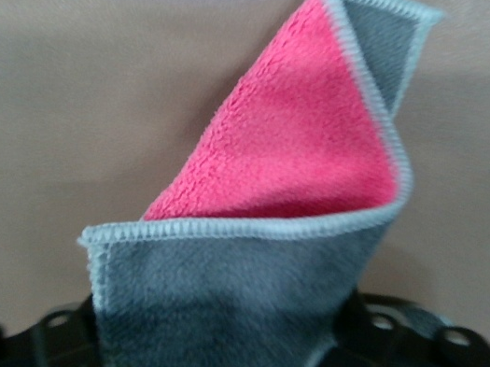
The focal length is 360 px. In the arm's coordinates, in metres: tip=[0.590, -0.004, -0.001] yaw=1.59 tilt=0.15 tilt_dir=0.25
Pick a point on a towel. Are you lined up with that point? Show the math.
Towel: pixel (236, 271)
Going straight down, the gripper lands at: (235, 275)
Error right in the picture ~ 0.003 m
Error up in the picture ~ 0.037 m
Picture right, in the arm's axes = (cos(yaw), sin(yaw)) = (cos(1.59), sin(1.59)) = (-0.019, 1.000)
Picture up, in the arm's axes = (-sin(yaw), cos(yaw)) = (-1.000, -0.019)
Move = error right * picture right + error up * picture up = 0.003 * (-0.019, 1.000) + 0.037 * (-1.000, -0.019) = (-0.037, 0.002) m
Target = tip + move = (0.590, -0.004) + (-0.037, 0.002) = (0.553, -0.002) m
Length of the move = sqrt((-0.037)**2 + 0.002**2) = 0.037 m
Lined up (within 0.02 m)? 0.037 >= 0.02, so no
